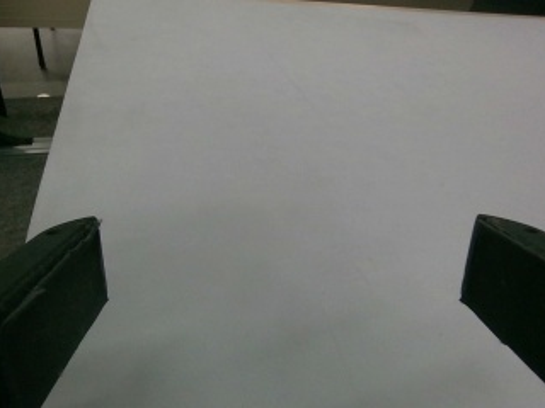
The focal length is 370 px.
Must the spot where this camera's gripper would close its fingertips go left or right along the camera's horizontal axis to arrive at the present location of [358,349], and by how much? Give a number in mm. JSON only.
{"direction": "right", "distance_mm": 29}

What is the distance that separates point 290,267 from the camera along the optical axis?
15.6 cm

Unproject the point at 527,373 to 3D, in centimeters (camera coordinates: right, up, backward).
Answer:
(9.3, -6.2, -14.1)

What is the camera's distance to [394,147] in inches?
9.11

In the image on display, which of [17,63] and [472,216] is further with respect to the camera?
[17,63]

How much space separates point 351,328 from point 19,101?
1.569 m

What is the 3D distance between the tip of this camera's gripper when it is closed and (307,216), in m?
0.065

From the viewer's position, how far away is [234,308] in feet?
0.453

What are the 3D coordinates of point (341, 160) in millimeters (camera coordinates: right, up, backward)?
(39, 25, -212)

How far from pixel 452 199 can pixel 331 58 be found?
165 millimetres

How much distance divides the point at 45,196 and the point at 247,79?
15.7 cm

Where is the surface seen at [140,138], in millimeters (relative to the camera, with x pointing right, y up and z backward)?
(-72, 36, -196)

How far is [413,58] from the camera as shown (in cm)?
33.5

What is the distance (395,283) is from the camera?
0.160m

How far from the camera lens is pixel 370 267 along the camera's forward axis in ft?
0.534

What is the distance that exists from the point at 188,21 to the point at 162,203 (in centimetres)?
22.1

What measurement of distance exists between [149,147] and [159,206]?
0.145 ft

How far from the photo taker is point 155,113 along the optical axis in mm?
215

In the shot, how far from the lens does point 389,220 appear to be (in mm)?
185

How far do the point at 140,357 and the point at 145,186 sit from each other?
0.082 meters

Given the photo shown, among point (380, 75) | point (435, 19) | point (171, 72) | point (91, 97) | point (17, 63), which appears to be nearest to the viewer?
point (91, 97)

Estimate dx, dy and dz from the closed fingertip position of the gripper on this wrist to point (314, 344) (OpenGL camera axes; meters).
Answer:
(0.013, -0.043, -0.020)

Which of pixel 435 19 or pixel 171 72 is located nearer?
pixel 171 72

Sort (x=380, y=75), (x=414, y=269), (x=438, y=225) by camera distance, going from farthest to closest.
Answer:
(x=380, y=75)
(x=438, y=225)
(x=414, y=269)

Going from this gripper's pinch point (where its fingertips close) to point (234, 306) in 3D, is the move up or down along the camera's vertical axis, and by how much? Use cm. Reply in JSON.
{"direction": "down", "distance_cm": 3.1}

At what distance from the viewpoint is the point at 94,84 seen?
22.7 cm
